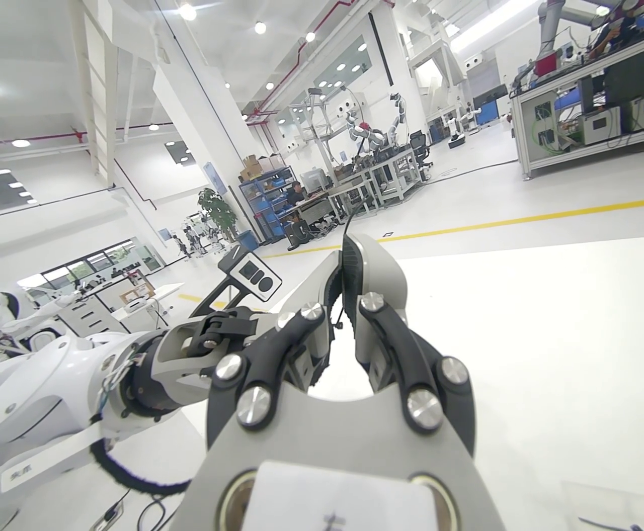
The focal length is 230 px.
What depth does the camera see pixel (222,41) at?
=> 4.36 m.
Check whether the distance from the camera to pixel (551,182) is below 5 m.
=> Yes.
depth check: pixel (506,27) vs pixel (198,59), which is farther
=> Pixel (506,27).
